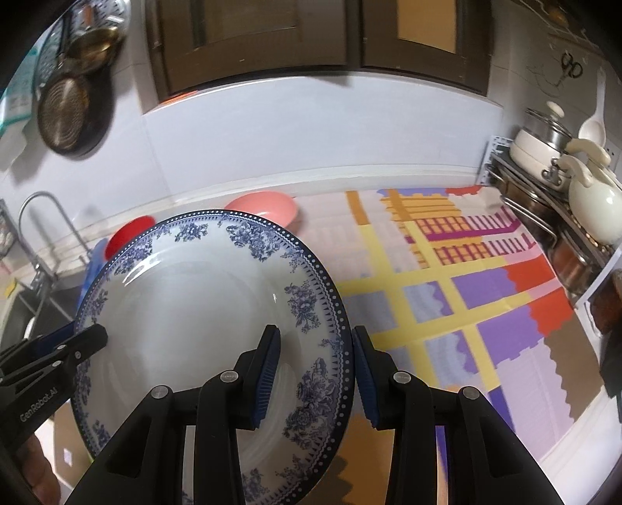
Operator: What distance separates the spot at pixel column 242, row 389 from the camera? Use meters. Reply in plain English.
Robot: Depth: 0.073 m.
Operator: Please report the distance between the lens and the spot at pixel column 179, row 206. Use meters. Reply in plain English.
Robot: Looks like 0.424 m.
Operator: What's the difference between how far the spot at pixel column 395, row 220 is and how far the spot at pixel column 273, row 376 is from the camera? Use meters. Reply in plain English.
Robot: By about 0.320 m.
Operator: The spot at pixel column 381, row 331 vs the spot at pixel column 172, row 147: is the first one nearer the camera? Answer yes or no.
Robot: yes
Operator: Please report the distance between the lens and the spot at pixel column 257, row 203. Use meters. Reply in plain English.
Robot: The spot at pixel column 257, row 203 sits about 0.402 m away.
Operator: Between the spot at pixel column 172, row 147 and the spot at pixel column 395, row 220, how far is it? Use meters. Reply in plain English.
Robot: Roughly 0.438 m in a straight line.
Operator: Please estimate how far the spot at pixel column 273, row 376 lies from the spot at pixel column 257, row 203. Use meters. Reply in plain English.
Robot: 0.353 m
Operator: Can you estimate how far the spot at pixel column 381, row 331 is from the spot at pixel column 179, row 206? Use meters. Reply in plain English.
Robot: I get 0.439 m.
